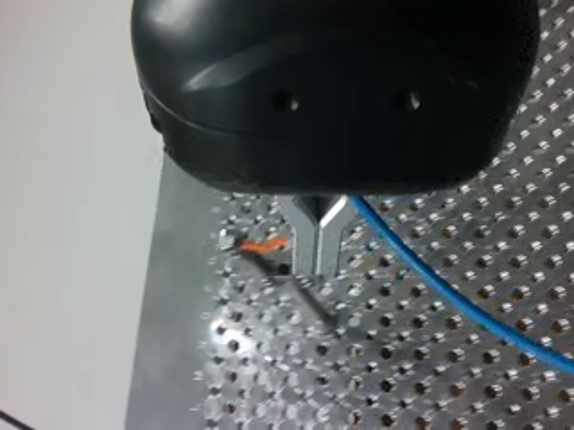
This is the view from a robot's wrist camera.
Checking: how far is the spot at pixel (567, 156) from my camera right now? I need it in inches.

I'd say 14.3 in.

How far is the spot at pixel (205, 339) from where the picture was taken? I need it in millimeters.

It's about 369 mm away.

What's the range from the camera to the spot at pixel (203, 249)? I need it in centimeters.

39.4 cm.

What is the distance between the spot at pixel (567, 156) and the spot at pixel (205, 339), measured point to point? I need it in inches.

I'd say 10.6 in.

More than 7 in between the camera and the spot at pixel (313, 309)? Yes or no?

yes

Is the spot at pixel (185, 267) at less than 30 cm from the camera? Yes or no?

no

